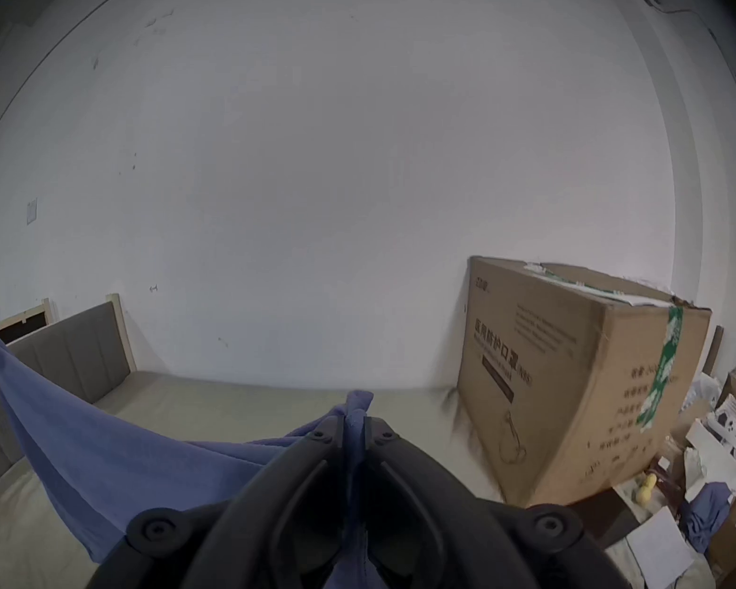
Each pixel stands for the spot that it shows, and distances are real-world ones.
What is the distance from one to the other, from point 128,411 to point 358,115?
134.5 centimetres

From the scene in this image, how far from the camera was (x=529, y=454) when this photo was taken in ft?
1.426

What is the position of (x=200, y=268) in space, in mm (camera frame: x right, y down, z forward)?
(-638, -106, 890)

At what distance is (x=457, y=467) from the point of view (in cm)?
58.5

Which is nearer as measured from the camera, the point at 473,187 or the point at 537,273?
the point at 537,273

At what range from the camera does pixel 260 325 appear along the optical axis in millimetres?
940

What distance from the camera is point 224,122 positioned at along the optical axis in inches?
30.18

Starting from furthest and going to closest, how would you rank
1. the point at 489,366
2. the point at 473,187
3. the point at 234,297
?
the point at 234,297
the point at 473,187
the point at 489,366

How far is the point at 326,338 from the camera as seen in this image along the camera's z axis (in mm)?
955

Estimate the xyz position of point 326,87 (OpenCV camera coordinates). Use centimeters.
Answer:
(-13.3, -72.5, 74.9)

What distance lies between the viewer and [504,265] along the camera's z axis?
2.272 feet

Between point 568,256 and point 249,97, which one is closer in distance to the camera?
point 249,97

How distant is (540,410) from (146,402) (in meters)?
1.245

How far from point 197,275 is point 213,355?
1.105ft

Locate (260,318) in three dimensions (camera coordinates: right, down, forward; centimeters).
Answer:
(-39.8, 8.7, 93.5)

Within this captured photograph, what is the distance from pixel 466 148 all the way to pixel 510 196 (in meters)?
0.231

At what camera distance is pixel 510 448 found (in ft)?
1.697

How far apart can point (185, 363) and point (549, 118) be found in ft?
6.036

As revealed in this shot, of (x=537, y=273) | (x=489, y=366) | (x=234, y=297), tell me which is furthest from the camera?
(x=234, y=297)

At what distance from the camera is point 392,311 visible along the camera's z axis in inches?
36.85

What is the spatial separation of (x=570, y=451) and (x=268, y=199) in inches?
41.84

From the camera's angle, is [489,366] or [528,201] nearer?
[489,366]

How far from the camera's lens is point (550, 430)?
386mm
